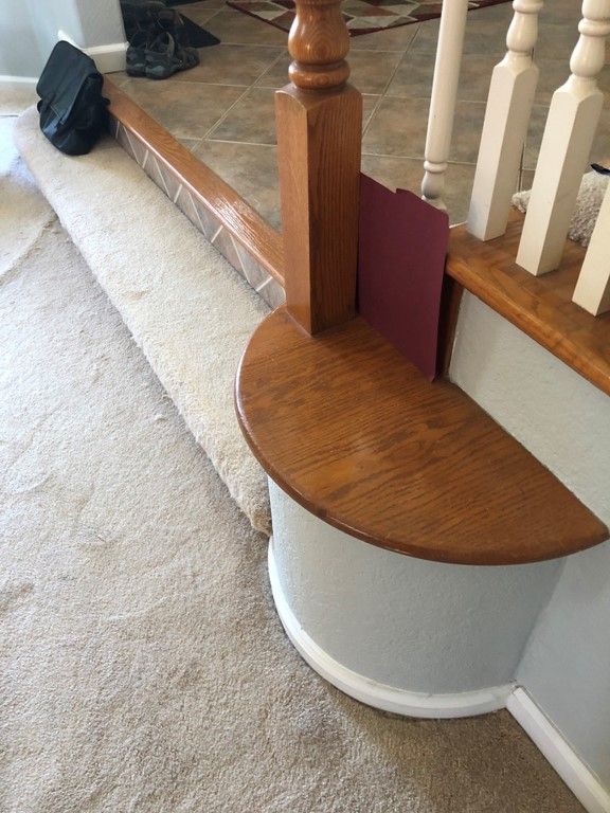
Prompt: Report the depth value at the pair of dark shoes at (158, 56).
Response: 3.1m

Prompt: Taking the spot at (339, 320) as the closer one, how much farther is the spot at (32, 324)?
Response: 0.9m

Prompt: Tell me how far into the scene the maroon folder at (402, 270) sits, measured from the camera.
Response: 1.4m

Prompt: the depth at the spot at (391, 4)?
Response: 3.6m

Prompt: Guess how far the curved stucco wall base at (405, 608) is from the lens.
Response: 1.5m

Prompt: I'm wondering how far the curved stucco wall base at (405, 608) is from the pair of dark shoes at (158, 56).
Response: 2.1m

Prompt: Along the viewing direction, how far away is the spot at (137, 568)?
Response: 1.9m

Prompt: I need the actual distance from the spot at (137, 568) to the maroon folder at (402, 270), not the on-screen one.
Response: 0.8m

